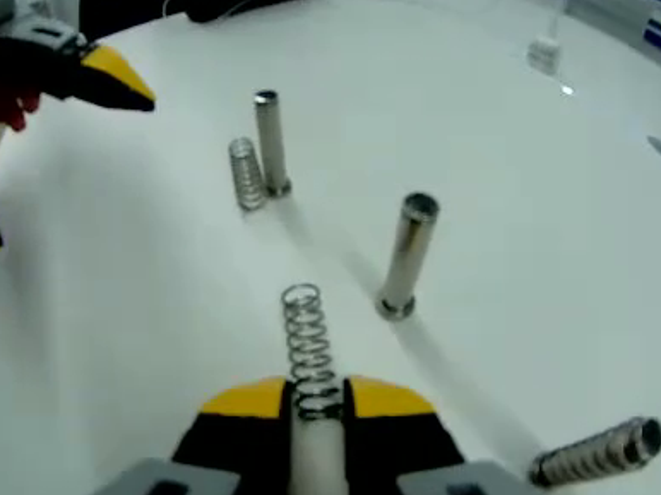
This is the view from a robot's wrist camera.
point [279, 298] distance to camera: 6.0 in
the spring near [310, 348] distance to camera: 5.4 in
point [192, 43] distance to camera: 15.1 in
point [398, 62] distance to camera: 12.5 in
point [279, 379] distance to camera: 4.4 in
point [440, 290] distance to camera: 6.0 in
